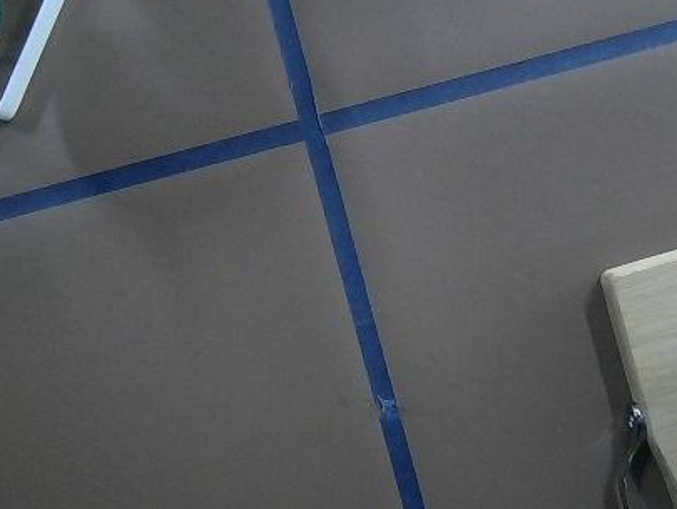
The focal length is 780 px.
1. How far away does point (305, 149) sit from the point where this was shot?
361 mm
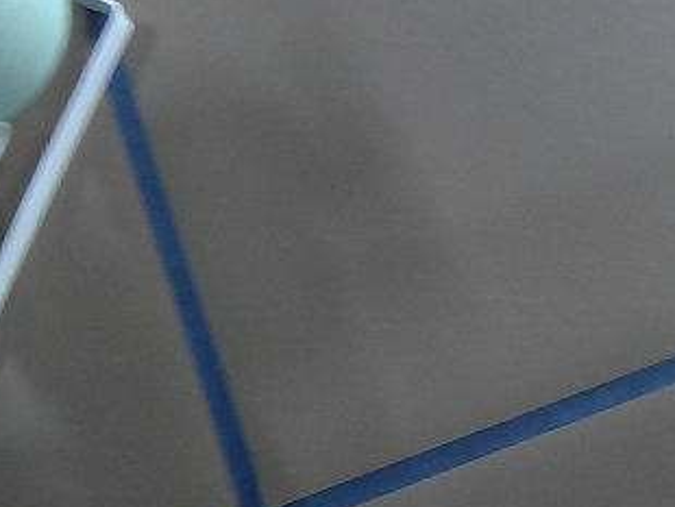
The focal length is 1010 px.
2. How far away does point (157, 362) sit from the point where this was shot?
395 mm
